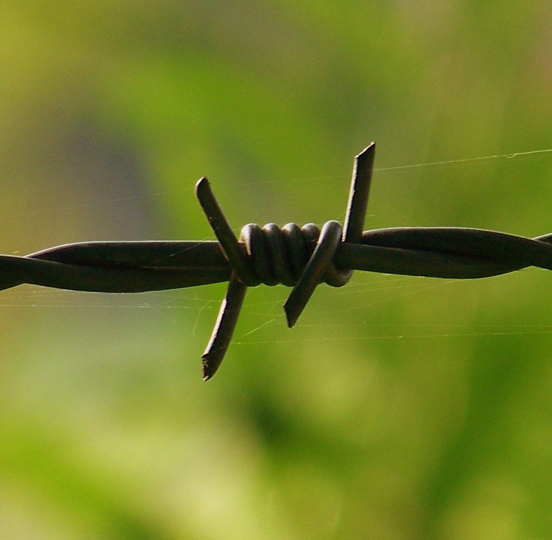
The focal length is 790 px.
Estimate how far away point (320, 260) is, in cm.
9.5
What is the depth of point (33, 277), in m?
0.10
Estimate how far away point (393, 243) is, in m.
0.10
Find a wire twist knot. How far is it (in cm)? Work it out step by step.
Pixel: (288, 253)
Edge pixels: (247, 254), (335, 251)
Apparent span = sqrt((335 - 247)**2 + (254 - 251)**2) = 88 px
Actual span ~ 1.1 cm
Depth = focal length * actual span / apparent span = 790 * 1.1 / 88 = 9.9 cm
